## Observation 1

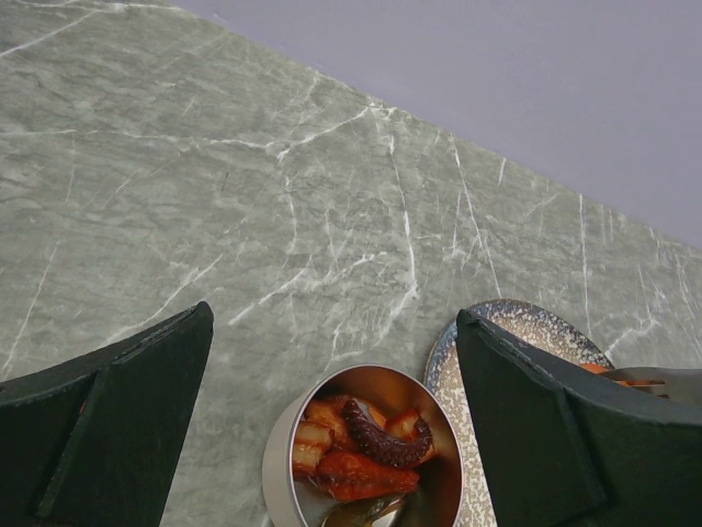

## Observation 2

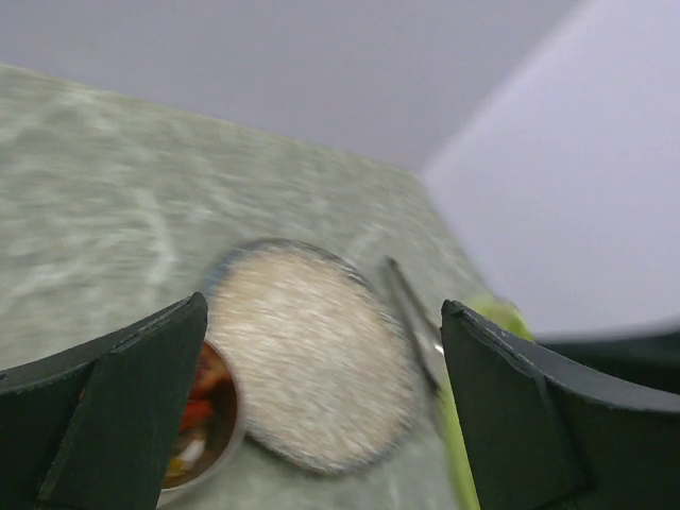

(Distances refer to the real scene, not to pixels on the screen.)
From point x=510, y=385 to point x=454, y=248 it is 78.7 cm.
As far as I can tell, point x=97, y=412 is 8.4 cm from the camera.
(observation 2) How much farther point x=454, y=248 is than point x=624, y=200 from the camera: 13.6 cm.
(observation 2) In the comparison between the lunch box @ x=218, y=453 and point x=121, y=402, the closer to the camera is point x=121, y=402.
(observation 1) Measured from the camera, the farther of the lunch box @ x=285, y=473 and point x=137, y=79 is point x=137, y=79.
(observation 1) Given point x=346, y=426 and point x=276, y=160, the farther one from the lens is point x=276, y=160.
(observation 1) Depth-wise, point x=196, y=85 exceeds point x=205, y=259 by 8.2 cm.
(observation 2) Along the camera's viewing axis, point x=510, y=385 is 8.9 cm out.
